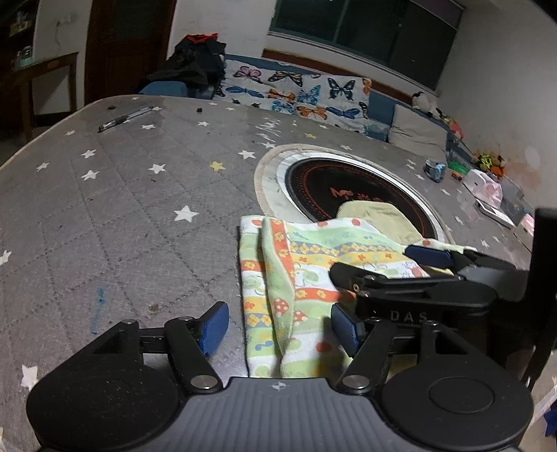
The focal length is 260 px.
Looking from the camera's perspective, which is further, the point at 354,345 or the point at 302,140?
the point at 302,140

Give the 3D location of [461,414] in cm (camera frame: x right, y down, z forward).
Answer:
(4.2, 4.2, 3.6)

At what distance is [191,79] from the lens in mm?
1294

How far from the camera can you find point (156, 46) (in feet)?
5.319

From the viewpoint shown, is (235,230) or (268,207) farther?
(268,207)

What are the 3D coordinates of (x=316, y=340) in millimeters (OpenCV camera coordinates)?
(22, 68, 142)

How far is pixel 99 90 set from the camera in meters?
1.753

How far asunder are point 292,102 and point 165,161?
5.513 ft

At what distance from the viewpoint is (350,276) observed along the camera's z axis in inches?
7.04

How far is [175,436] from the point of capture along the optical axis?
0.122 feet

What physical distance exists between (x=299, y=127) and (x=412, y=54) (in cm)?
293.4

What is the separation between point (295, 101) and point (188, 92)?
0.781 m

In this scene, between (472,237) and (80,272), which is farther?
(472,237)

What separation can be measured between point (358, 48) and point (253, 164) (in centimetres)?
284.4

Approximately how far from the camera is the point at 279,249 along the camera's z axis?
203mm

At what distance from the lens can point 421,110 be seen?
6.475 ft

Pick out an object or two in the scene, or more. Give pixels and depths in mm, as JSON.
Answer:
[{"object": "grey star-print desk", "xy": [121, 215], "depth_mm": 215}, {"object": "pen", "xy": [125, 118], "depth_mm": 389}, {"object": "patterned cloth", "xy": [278, 278], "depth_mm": 182}]

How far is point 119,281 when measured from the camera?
16.4 cm
